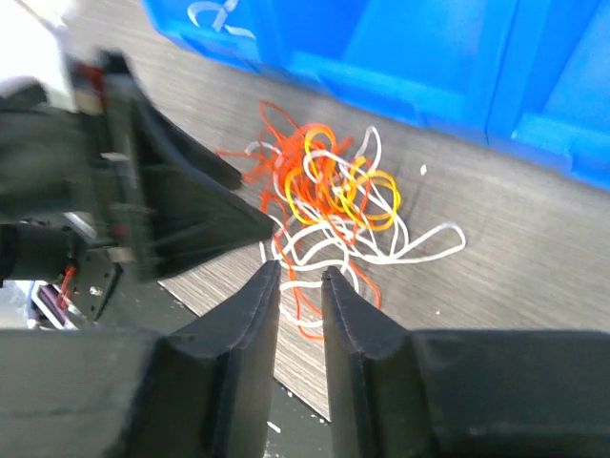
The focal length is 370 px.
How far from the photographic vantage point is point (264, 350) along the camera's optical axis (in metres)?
0.108

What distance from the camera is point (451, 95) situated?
0.200 meters

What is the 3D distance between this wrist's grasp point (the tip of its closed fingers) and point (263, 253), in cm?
16.6

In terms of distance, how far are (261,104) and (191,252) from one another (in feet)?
0.584

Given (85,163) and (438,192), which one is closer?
(85,163)

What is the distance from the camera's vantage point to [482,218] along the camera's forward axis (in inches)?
9.26

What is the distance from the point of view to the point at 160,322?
0.356 meters

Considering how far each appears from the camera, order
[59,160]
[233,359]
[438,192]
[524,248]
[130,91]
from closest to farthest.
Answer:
[233,359]
[130,91]
[59,160]
[524,248]
[438,192]

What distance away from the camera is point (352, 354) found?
0.067m

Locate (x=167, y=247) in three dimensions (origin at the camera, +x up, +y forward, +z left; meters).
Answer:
(-0.010, 0.200, 0.075)

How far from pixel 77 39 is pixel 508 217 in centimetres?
57.8

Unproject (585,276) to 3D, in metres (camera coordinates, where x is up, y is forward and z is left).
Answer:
(-0.027, 0.206, -0.156)

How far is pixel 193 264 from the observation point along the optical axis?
0.211 m

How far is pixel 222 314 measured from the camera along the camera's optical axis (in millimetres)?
92

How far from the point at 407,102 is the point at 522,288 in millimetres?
129

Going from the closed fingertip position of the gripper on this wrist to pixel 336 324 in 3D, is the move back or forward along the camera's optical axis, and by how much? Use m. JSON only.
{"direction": "back", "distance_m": 0.057}

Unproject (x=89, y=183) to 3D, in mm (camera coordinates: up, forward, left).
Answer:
(21, 176, 104)

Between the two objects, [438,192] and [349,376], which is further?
[438,192]

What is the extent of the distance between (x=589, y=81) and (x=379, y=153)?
129 mm

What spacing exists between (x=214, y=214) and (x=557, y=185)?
0.656 ft

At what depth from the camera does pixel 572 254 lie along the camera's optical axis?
210mm

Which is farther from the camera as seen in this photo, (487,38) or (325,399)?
(325,399)

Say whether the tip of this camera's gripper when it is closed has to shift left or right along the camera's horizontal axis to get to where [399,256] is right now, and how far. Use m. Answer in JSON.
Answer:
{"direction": "right", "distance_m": 0.067}

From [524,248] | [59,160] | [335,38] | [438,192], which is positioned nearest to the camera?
[59,160]

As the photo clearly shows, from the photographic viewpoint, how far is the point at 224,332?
0.080 m

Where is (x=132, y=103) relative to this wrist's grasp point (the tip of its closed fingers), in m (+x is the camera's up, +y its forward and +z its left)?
(0.071, 0.006, 0.070)

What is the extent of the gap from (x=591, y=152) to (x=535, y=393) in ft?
0.595
